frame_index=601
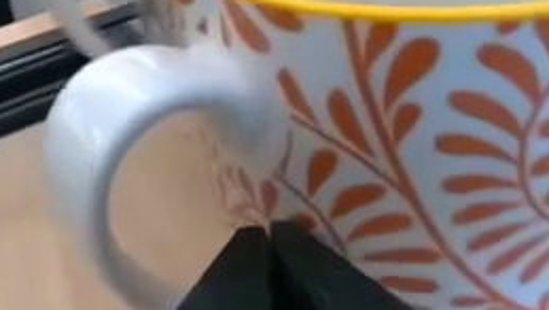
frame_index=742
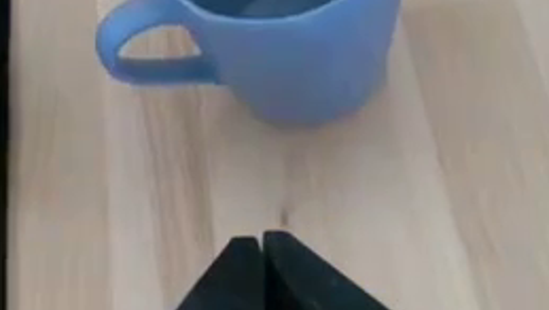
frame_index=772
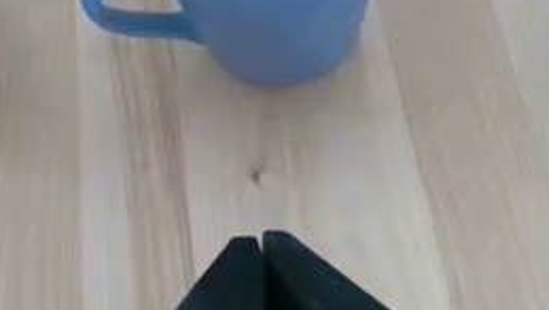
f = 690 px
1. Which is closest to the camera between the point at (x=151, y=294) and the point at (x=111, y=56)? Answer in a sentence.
Checking the point at (x=151, y=294) against the point at (x=111, y=56), the one with less depth is the point at (x=151, y=294).
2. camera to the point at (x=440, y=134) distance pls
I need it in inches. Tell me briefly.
The point at (x=440, y=134) is at a depth of 11.2in.
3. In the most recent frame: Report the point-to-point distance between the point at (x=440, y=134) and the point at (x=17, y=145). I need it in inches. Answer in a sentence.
distance from the point at (x=440, y=134) to the point at (x=17, y=145) is roughly 7.2in
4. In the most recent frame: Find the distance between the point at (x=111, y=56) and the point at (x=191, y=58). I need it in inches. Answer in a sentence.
The 3D distance between the point at (x=111, y=56) and the point at (x=191, y=58) comes to 1.5in.
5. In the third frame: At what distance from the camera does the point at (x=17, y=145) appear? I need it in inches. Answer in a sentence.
As far as I can tell, the point at (x=17, y=145) is 11.9in from the camera.
